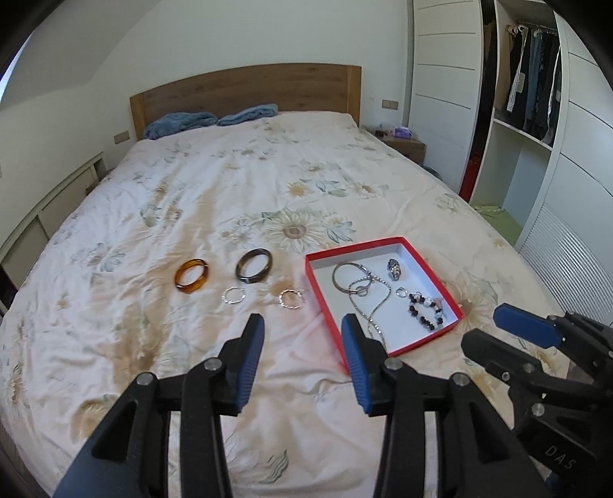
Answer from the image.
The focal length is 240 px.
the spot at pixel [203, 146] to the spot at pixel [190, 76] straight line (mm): 879
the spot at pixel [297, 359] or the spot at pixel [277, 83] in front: spot at pixel [297, 359]
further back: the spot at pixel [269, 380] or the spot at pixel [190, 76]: spot at pixel [190, 76]
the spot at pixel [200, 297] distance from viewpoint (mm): 384
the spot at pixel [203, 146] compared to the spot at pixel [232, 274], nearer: spot at pixel [232, 274]
